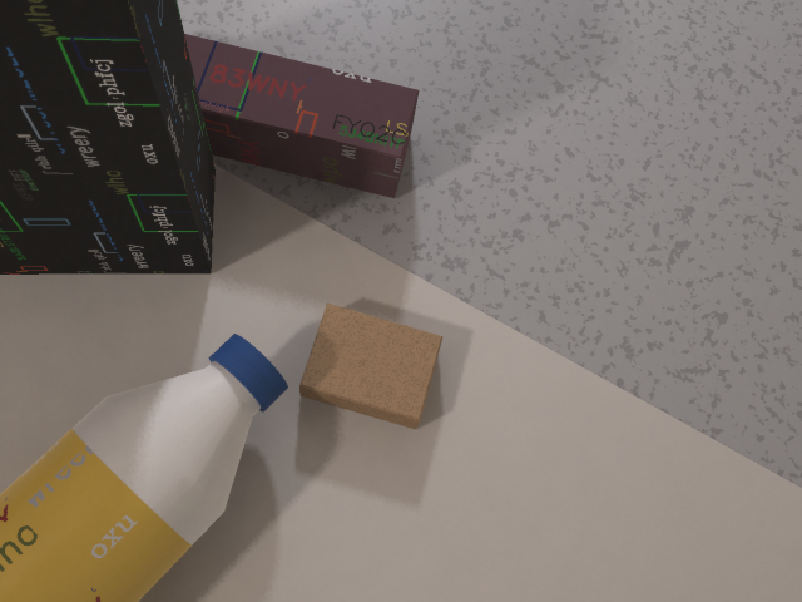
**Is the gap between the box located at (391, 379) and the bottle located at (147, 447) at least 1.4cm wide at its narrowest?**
no

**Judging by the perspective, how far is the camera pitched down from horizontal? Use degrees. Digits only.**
69

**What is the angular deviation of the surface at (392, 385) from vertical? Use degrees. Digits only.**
90

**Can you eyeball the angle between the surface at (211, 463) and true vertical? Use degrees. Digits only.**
38

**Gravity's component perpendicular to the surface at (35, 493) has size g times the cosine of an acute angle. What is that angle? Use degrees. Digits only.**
29

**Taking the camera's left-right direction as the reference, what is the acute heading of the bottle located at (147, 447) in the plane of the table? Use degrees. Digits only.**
48

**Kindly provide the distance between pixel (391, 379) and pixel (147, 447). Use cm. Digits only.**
10.4

